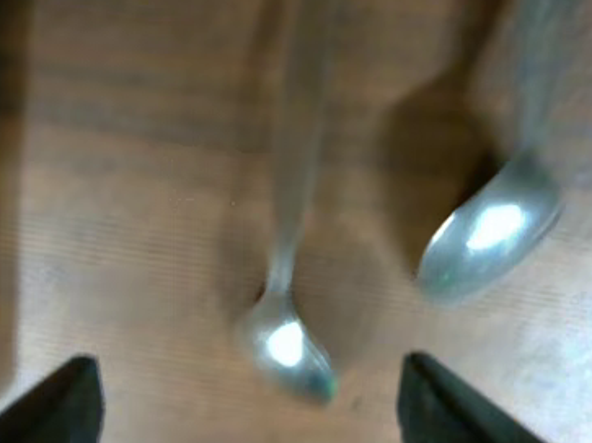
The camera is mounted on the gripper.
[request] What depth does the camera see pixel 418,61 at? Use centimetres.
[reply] 11.3 cm.
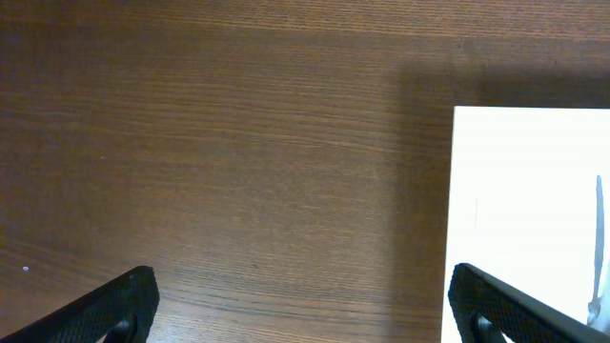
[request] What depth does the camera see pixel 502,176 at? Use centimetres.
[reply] 26.2 cm.
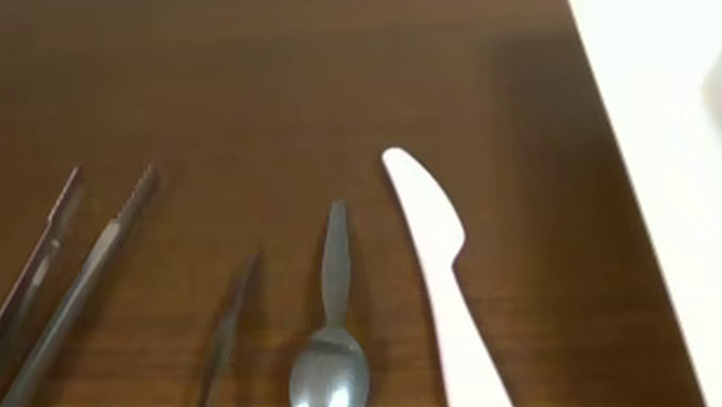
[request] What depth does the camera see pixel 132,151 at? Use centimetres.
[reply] 41.5 cm.
